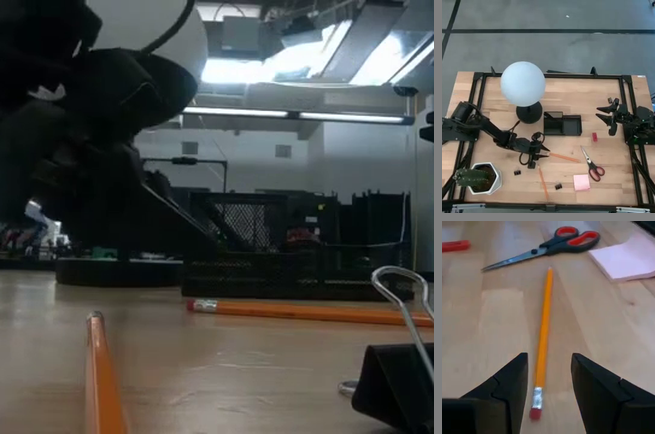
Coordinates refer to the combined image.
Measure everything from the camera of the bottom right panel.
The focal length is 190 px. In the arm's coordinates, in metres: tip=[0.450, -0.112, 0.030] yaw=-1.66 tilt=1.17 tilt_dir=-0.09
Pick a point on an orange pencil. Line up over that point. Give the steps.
Orange pencil: pixel (543, 339)
Spot straight below the gripper: (542, 392)
Gap right in the picture ~ 0.003 m
Gap up in the picture ~ 0.047 m
Picture right, in the arm's axes = (cos(yaw), sin(yaw)) = (cos(-1.66), sin(-1.66)) = (-0.089, -0.996)
Picture up, in the arm's axes = (-sin(yaw), cos(yaw)) = (0.996, -0.089)
Move = gap right * picture right + gap up * picture up = 0.003 * (-0.089, -0.996) + 0.047 * (0.996, -0.089) = (0.047, -0.007) m
Target = tip + move = (0.450, -0.112) + (0.047, -0.007) = (0.497, -0.119) m
Length of the move = sqrt(0.047**2 + (-0.007)**2) = 0.048 m
Lined up before the move (within 0.02 m)? 0.048 >= 0.02, so no
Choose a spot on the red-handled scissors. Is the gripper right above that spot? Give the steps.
Red-handled scissors: pixel (543, 245)
Spot straight below the gripper: (542, 392)
Gap right in the picture ~ 0.012 m
Gap up in the picture ~ 0.223 m
Picture right, in the arm's axes = (cos(yaw), sin(yaw)) = (cos(-1.66), sin(-1.66)) = (-0.089, -0.996)
Picture up, in the arm's axes = (-sin(yaw), cos(yaw)) = (0.996, -0.089)
Move = gap right * picture right + gap up * picture up = 0.012 * (-0.089, -0.996) + 0.223 * (0.996, -0.089) = (0.221, -0.032) m
Target = tip + move = (0.450, -0.112) + (0.221, -0.032) = (0.671, -0.144) m
Length of the move = sqrt(0.221**2 + (-0.032)**2) = 0.223 m
Lined up (within 0.02 m)? 0.223 >= 0.02, so no
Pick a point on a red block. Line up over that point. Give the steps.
Red block: pixel (453, 246)
Spot straight below the gripper: (542, 392)
Gap right in the picture ~ -0.125 m
Gap up in the picture ~ 0.232 m
Picture right, in the arm's axes = (cos(yaw), sin(yaw)) = (cos(-1.66), sin(-1.66)) = (-0.089, -0.996)
Picture up, in the arm's axes = (-sin(yaw), cos(yaw)) = (0.996, -0.089)
Move = gap right * picture right + gap up * picture up = -0.125 * (-0.089, -0.996) + 0.232 * (0.996, -0.089) = (0.242, 0.104) m
Target = tip + move = (0.450, -0.112) + (0.242, 0.104) = (0.692, -0.008) m
Length of the move = sqrt(0.242**2 + 0.104**2) = 0.263 m
Lined up before the move (within 0.02 m)? 0.263 >= 0.02, so no
